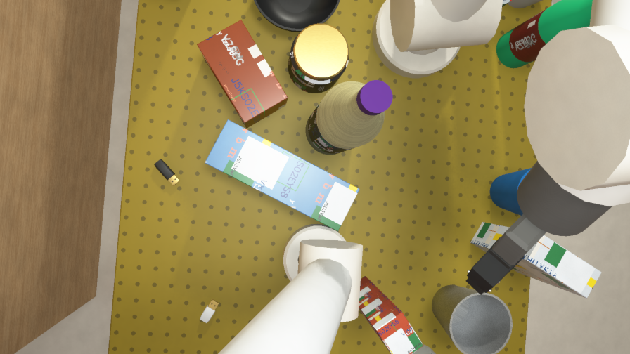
Question: Does the camera see the box at pixel (387, 320) from a shorter distance than the bottle at pixel (541, 31)?
Answer: Yes

Question: The jar at pixel (318, 57) and the point at (498, 37): how much farther off is the second one?
Answer: 129 mm

Question: Report the depth value at the plug at pixel (166, 172).
Answer: 678 mm

